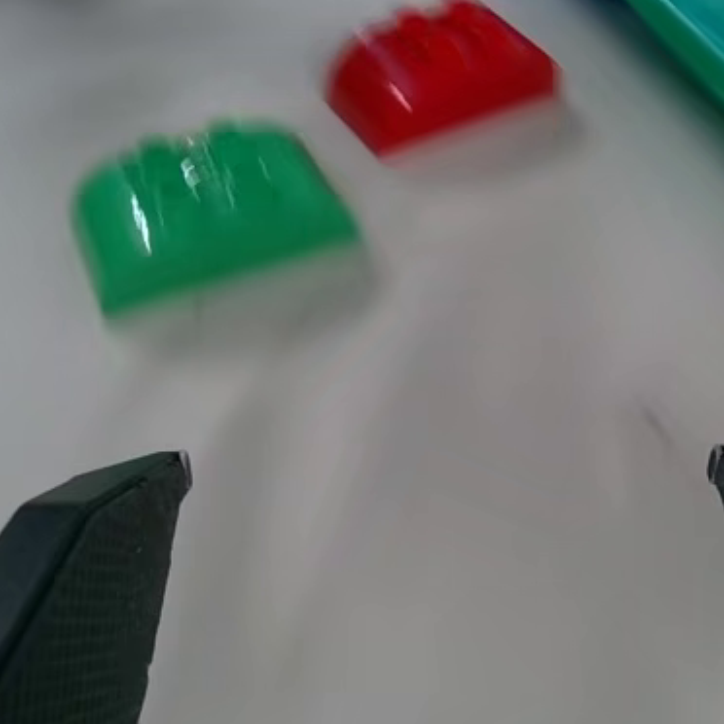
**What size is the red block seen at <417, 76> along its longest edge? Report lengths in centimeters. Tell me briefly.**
5.7 centimeters, roughly.

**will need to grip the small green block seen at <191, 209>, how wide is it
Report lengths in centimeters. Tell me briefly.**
Around 3.6 centimeters, I'd say.

